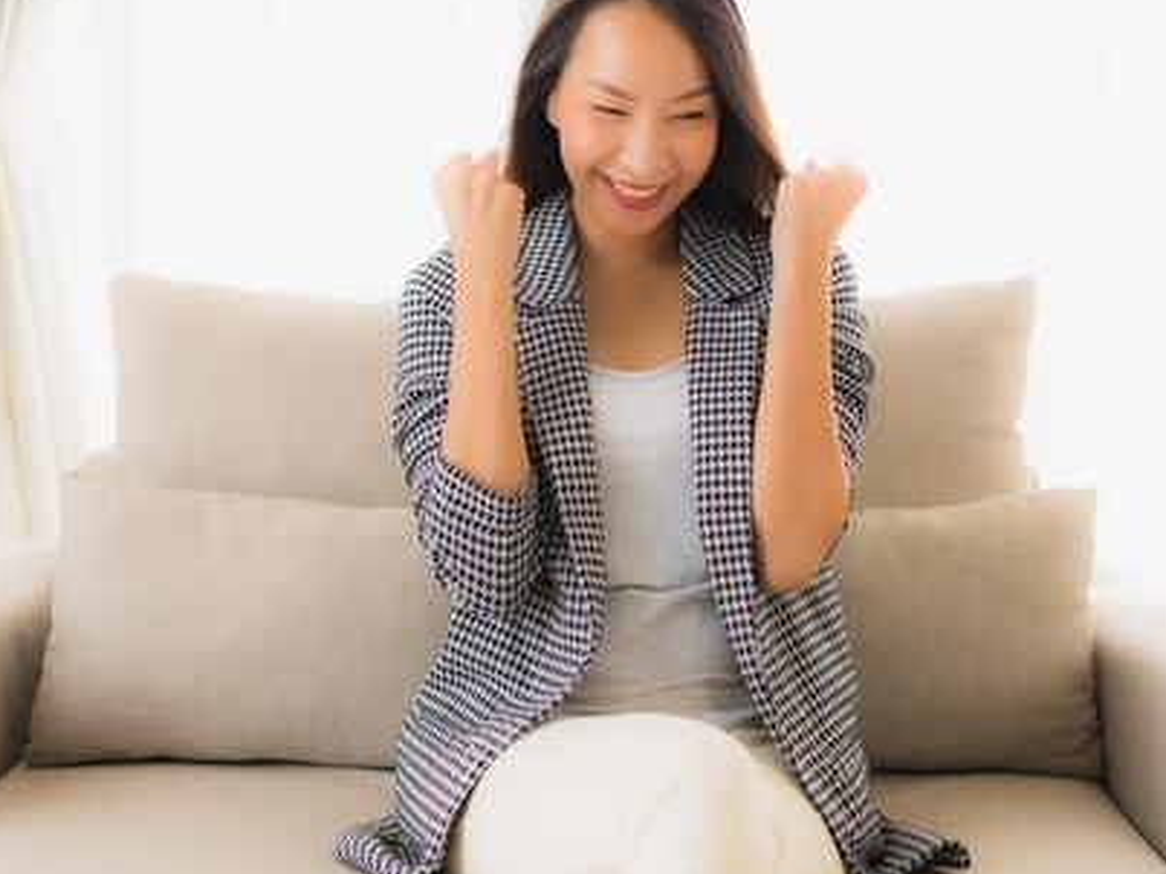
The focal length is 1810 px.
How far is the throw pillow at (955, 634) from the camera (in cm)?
194.5
